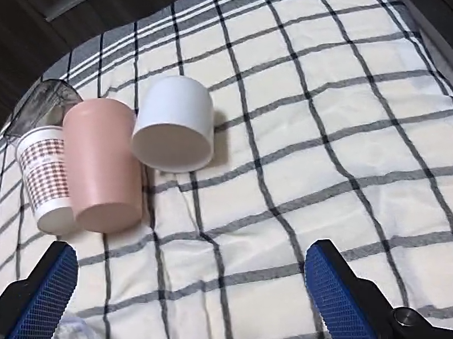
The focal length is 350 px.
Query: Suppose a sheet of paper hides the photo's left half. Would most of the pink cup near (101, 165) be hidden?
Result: Yes
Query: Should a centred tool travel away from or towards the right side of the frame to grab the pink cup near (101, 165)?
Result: Away from
